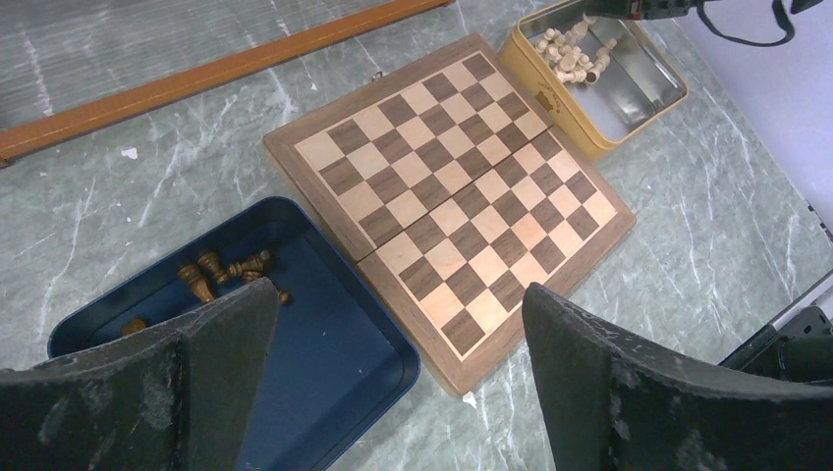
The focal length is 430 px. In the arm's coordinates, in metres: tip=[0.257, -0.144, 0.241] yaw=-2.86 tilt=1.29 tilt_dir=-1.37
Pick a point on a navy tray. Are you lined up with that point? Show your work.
Navy tray: at (342, 362)
Where the gripper would land, going straight down: (330, 357)
Gap right in the image ≈ 0.009 m
Gap up in the image ≈ -0.004 m
Image right, in the arm's axes = (cos(yaw), sin(yaw)) = (cos(-2.86), sin(-2.86)) = (-0.961, -0.278)
Image up, in the arm's axes = (-sin(yaw), cos(yaw)) = (0.278, -0.961)
Move = gap right * image right + gap up * image up = 0.009 * (-0.961, -0.278) + (-0.004) * (0.278, -0.961) = (-0.010, 0.001) m
Goal = tip + move = (0.257, -0.144) + (-0.010, 0.001) = (0.247, -0.143) m
Distance to move = sqrt((-0.010)^2 + 0.001^2) = 0.010 m
Lined up (within 0.02 m)? 0.010 < 0.02, so yes
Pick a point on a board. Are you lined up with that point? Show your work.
Board: at (467, 211)
Where the gripper would land, going straight down: (330, 357)
Gap right in the image ≈ 0.116 m
Gap up in the image ≈ 0.140 m
Image right, in the arm's axes = (cos(yaw), sin(yaw)) = (cos(-2.86), sin(-2.86)) = (-0.961, -0.278)
Image up, in the arm's axes = (-sin(yaw), cos(yaw)) = (0.278, -0.961)
Move = gap right * image right + gap up * image up = 0.116 * (-0.961, -0.278) + 0.140 * (0.278, -0.961) = (-0.073, -0.167) m
Goal = tip + move = (0.257, -0.144) + (-0.073, -0.167) = (0.184, -0.311) m
Distance to move = sqrt((-0.073)^2 + (-0.167)^2) = 0.182 m
Lined up (within 0.02 m)? 0.182 >= 0.02, so no
